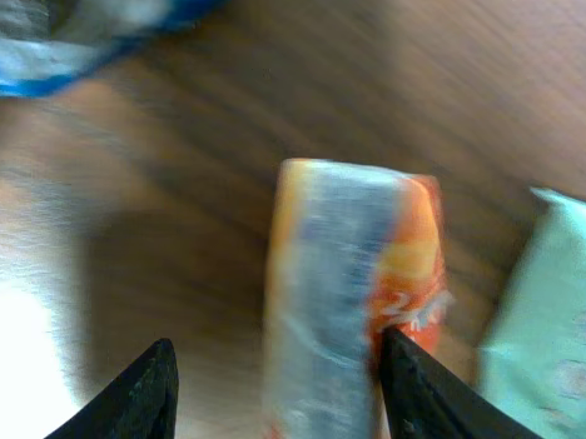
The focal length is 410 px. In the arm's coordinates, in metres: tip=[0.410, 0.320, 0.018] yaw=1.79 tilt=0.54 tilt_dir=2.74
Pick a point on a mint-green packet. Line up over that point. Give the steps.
Mint-green packet: pixel (576, 349)
Going straight down, the gripper lands at: (240, 342)
Error right in the picture ~ 0.105 m
Error up in the picture ~ -0.005 m
Picture right, in the arm's axes = (cos(yaw), sin(yaw)) = (cos(1.79), sin(1.79)) = (-0.217, 0.976)
Picture up, in the arm's axes = (-sin(yaw), cos(yaw)) = (-0.976, -0.217)
Move = error right * picture right + error up * picture up = 0.105 * (-0.217, 0.976) + (-0.005) * (-0.976, -0.217) = (-0.018, 0.104) m
New position = tip + move = (0.410, 0.320) + (-0.018, 0.104) = (0.392, 0.424) m
Length of the move = sqrt((-0.018)**2 + 0.104**2) = 0.106 m
Lined up before moving (within 0.02 m)? 0.106 >= 0.02, so no
